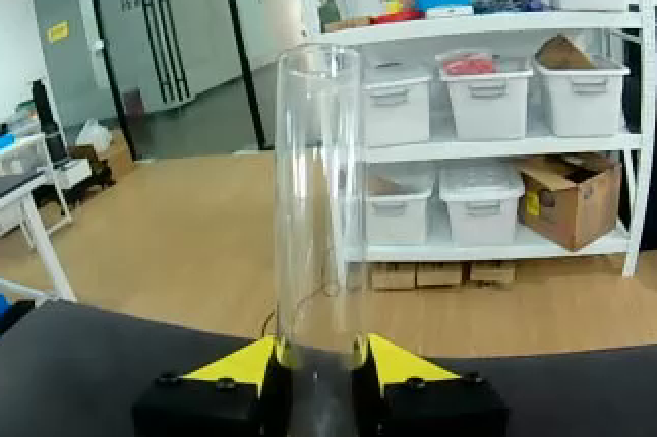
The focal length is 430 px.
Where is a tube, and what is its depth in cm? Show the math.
Position in the image: (318, 76)
Opposite edges: (281, 358), (359, 358)
Span in pixels = 359 − 281 = 78 px
True span ≈ 1.8 cm
Depth = focal length × true span ÷ span in pixels = 430 × 1.8 ÷ 78 = 9.9 cm
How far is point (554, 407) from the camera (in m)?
0.281
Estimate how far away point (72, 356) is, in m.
0.417
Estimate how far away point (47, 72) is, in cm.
403.6
